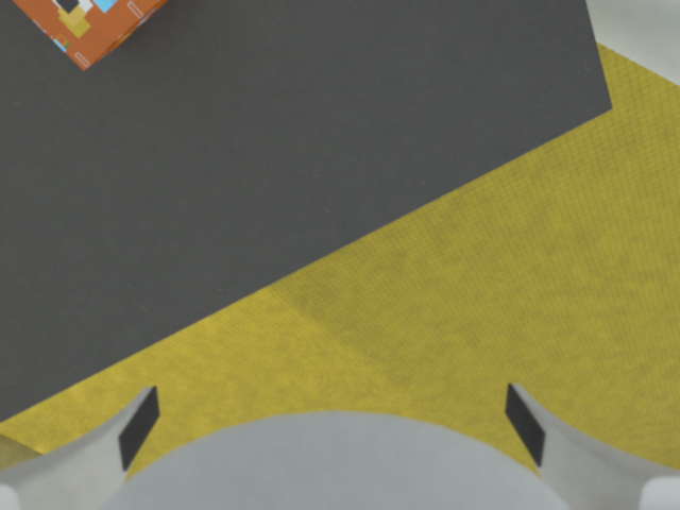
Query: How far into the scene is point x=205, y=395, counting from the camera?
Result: Approx. 202.2 cm.
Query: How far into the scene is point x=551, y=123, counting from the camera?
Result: Approx. 42.8 cm.
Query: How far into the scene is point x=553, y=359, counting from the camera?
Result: Approx. 192.2 cm.
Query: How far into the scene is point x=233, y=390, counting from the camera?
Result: Approx. 200.2 cm.
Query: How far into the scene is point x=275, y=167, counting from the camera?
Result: Approx. 44.9 cm.
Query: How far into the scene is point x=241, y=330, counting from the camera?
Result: Approx. 176.5 cm.
